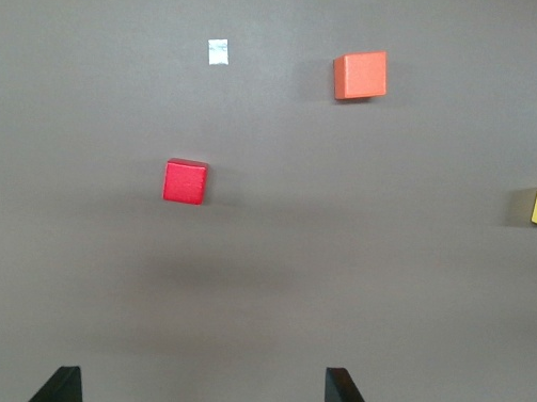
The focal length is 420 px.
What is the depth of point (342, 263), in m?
0.592
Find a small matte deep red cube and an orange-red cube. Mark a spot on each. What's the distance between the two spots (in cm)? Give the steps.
Small matte deep red cube: pixel (186, 174), depth ≈ 51.3 cm
Orange-red cube: pixel (359, 71), depth ≈ 48.5 cm
Gap across the image ≈ 23.7 cm
Depth gap = 51.3 − 48.5 = 2.8 cm
Straight-line distance = √(gap across the image² + depth gap²) = √(23.7² + 2.8²) = 23.9 cm
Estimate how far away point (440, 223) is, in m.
0.578
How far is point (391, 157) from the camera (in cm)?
55.6
